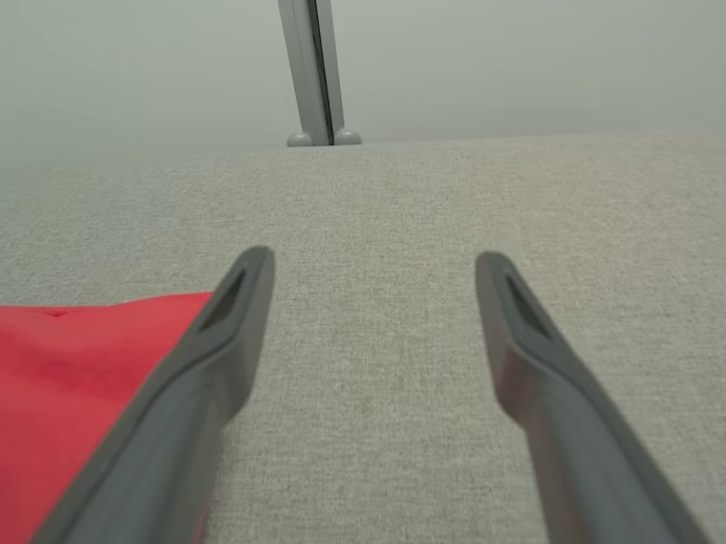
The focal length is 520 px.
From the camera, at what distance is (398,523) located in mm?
199

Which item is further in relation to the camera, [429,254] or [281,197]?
[281,197]

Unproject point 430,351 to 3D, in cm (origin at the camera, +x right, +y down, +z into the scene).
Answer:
(3.3, 3.8, 25.3)

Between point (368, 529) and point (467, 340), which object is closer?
point (368, 529)

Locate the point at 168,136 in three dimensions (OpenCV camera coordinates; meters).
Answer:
(-0.290, -0.203, 0.759)

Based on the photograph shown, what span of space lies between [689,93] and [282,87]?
0.545 m

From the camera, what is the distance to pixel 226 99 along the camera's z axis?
0.711 metres

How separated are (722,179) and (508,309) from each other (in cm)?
36.0

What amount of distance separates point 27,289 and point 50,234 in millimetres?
63

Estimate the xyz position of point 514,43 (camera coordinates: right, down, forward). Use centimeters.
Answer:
(19.2, -29.2, 62.7)

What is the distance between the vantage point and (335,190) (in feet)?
1.241

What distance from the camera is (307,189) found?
385 mm

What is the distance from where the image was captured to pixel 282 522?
0.203 meters

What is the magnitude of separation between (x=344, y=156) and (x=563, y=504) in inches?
15.39

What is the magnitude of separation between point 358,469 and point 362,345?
0.062 metres

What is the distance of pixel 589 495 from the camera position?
6.4cm

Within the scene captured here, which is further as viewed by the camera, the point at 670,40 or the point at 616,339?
the point at 670,40

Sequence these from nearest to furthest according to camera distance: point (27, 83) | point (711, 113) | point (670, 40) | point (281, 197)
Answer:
point (281, 197)
point (670, 40)
point (711, 113)
point (27, 83)

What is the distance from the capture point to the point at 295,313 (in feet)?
0.916

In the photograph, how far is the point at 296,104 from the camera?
70.8cm

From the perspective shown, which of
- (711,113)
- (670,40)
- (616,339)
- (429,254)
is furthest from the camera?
(711,113)

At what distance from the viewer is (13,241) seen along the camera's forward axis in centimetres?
36.4

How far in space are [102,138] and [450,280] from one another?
2.259 ft
